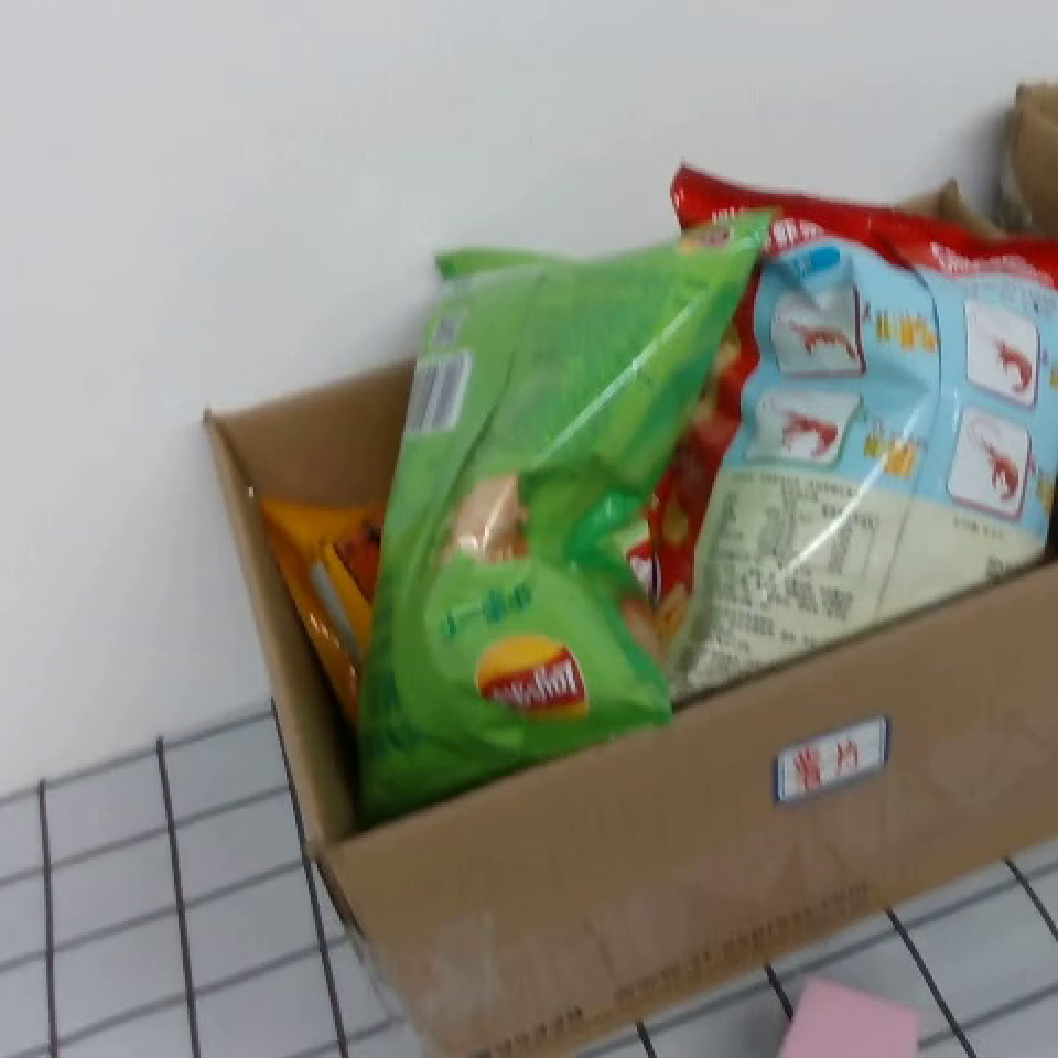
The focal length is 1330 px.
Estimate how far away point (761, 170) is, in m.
0.519
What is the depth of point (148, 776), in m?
0.563
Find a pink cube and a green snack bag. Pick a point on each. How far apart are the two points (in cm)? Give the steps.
Pink cube: pixel (836, 1023), depth: about 41.3 cm
Green snack bag: pixel (563, 369), depth: about 38.6 cm
Difference in the image plane: about 21.5 cm
Depth difference = 41.3 - 38.6 = 2.7 cm
Straight-line distance = sqrt(difference in the image plane^2 + depth difference^2) = sqrt(21.5^2 + 2.7^2) = 21.7 cm
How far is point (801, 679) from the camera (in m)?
0.364
